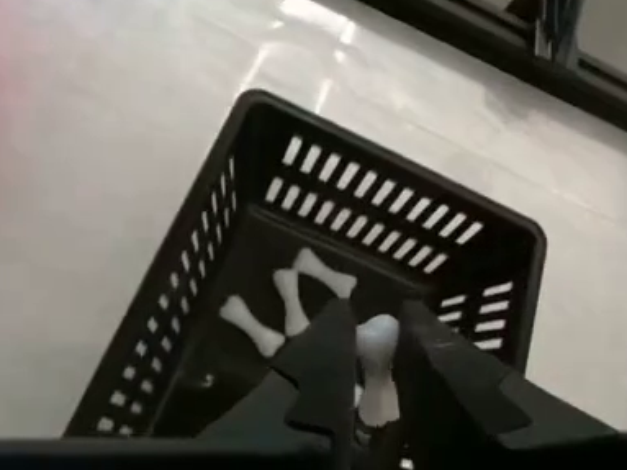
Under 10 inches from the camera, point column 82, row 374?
Yes
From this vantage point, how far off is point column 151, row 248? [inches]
It's roughly 7.8 inches from the lens.
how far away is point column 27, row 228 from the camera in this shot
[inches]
Roughly 7.5 inches.
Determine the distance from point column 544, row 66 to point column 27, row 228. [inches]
Around 9.6 inches.
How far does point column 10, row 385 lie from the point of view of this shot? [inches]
I'd estimate 6.8 inches.
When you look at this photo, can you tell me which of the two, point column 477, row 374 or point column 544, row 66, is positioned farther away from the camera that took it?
Point column 544, row 66 is the farther one.
